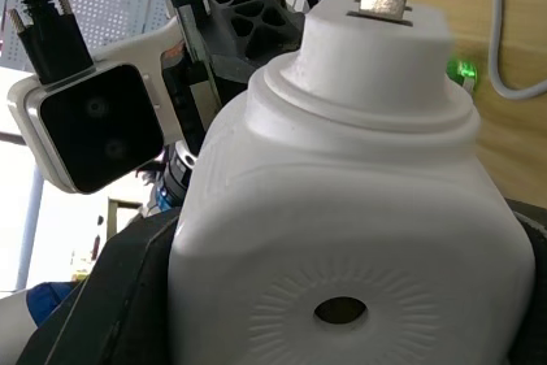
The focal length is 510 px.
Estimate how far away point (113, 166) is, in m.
0.20
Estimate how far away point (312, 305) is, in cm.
7.9
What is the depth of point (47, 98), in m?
0.18
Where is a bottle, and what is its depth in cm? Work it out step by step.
Pixel: (354, 259)
Edge pixels: (185, 203), (525, 237)
Span in pixels = √((525 − 185)² + (237 − 203)²) = 342 px
True span ≈ 5.0 cm
Distance = focal length × true span ÷ span in pixels = 510 × 5.0 ÷ 342 = 7.5 cm
